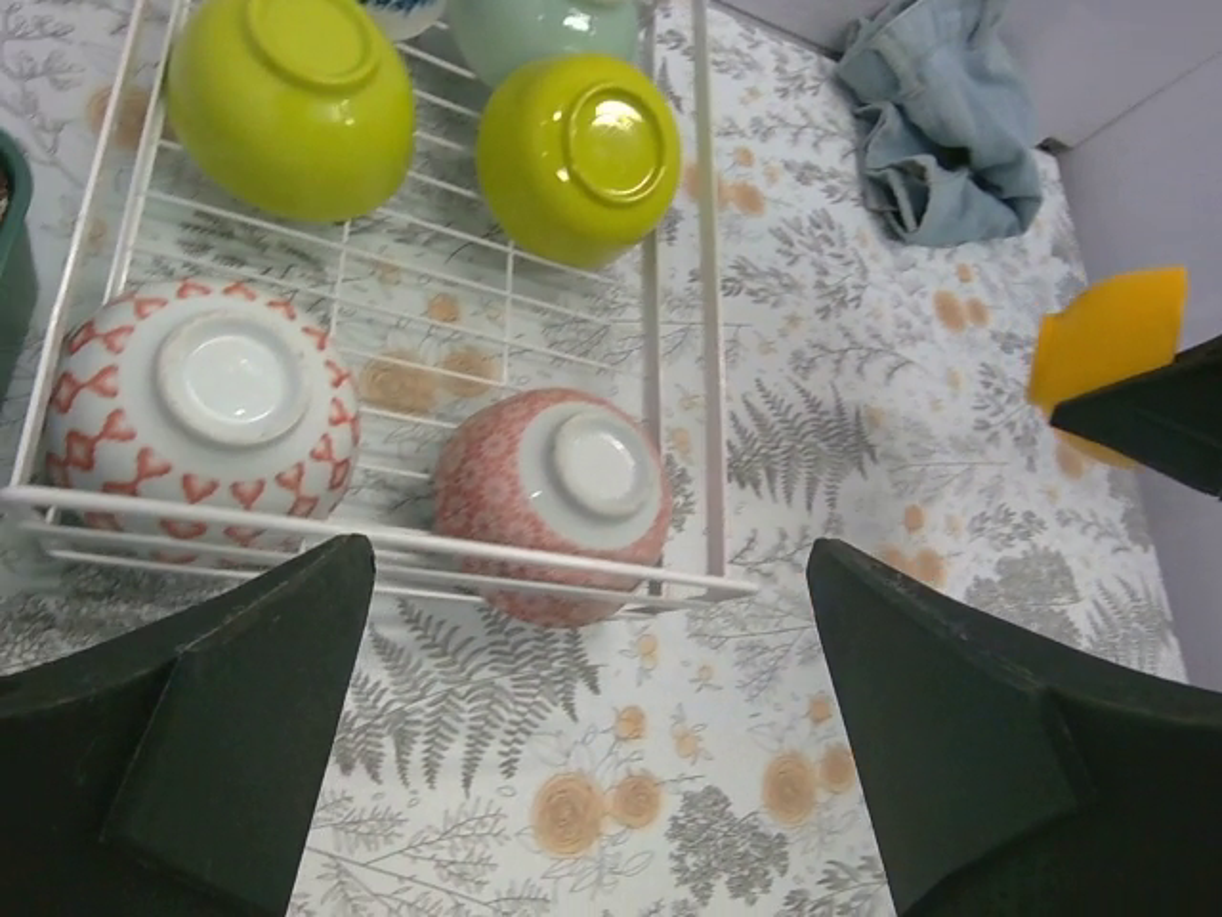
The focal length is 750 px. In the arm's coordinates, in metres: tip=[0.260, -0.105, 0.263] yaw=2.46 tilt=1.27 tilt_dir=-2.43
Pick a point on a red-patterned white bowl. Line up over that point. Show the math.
Red-patterned white bowl: at (548, 469)
Where the gripper would land: (337, 658)
Gap right in the image ≈ 0.056 m
Gap up in the image ≈ 0.070 m
Image right, in the arm's axes = (cos(yaw), sin(yaw)) = (cos(2.46), sin(2.46)) = (-0.777, 0.630)
Image up, in the arm's axes = (-sin(yaw), cos(yaw)) = (-0.630, -0.777)
Move = gap right × image right + gap up × image up = 0.056 × (-0.777, 0.630) + 0.070 × (-0.630, -0.777) = (-0.088, -0.019) m
New position = tip + move = (0.260, -0.105) + (-0.088, -0.019) = (0.172, -0.124) m
Length of the move = √((-0.088)² + (-0.019)²) = 0.090 m
Lined up to begin with (within 0.02 m)? 0.090 ≥ 0.02, so no
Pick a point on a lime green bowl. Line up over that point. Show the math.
Lime green bowl: at (287, 90)
Where the gripper would land: (337, 658)
Gap right in the image ≈ -0.067 m
Gap up in the image ≈ 0.214 m
Image right, in the arm's axes = (cos(yaw), sin(yaw)) = (cos(2.46), sin(2.46)) = (-0.777, 0.630)
Image up, in the arm's axes = (-sin(yaw), cos(yaw)) = (-0.630, -0.777)
Move = gap right × image right + gap up × image up = -0.067 × (-0.777, 0.630) + 0.214 × (-0.630, -0.777) = (-0.083, -0.208) m
New position = tip + move = (0.260, -0.105) + (-0.083, -0.208) = (0.177, -0.313) m
Length of the move = √((-0.083)² + (-0.208)²) = 0.224 m
Lined up to begin with (within 0.02 m)? 0.224 ≥ 0.02, so no
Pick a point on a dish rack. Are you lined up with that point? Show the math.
Dish rack: at (447, 323)
Where the gripper would land: (337, 658)
Gap right in the image ≈ 0.037 m
Gap up in the image ≈ 0.183 m
Image right, in the arm's axes = (cos(yaw), sin(yaw)) = (cos(2.46), sin(2.46)) = (-0.777, 0.630)
Image up, in the arm's axes = (-sin(yaw), cos(yaw)) = (-0.630, -0.777)
Move = gap right × image right + gap up × image up = 0.037 × (-0.777, 0.630) + 0.183 × (-0.630, -0.777) = (-0.144, -0.119) m
New position = tip + move = (0.260, -0.105) + (-0.144, -0.119) = (0.116, -0.224) m
Length of the move = √((-0.144)² + (-0.119)²) = 0.187 m
Lined up (within 0.02 m)? 0.187 ≥ 0.02, so no
